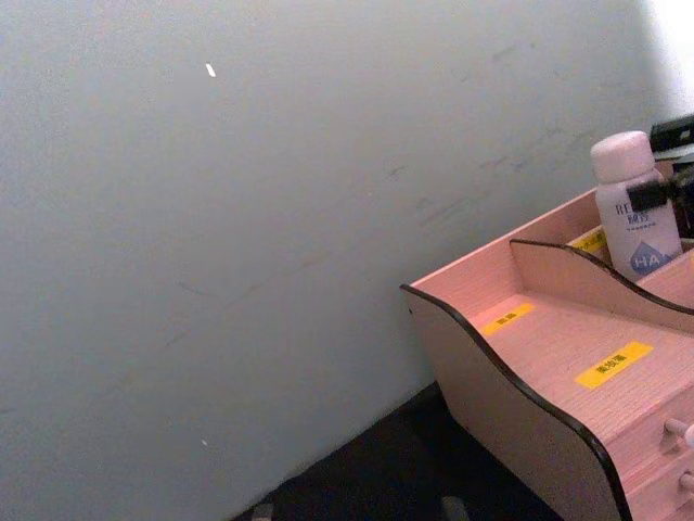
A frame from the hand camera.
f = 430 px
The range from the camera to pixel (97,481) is 38.5cm.
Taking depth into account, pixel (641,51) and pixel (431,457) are 56.7cm apart.
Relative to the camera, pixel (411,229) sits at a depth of 45.0cm.
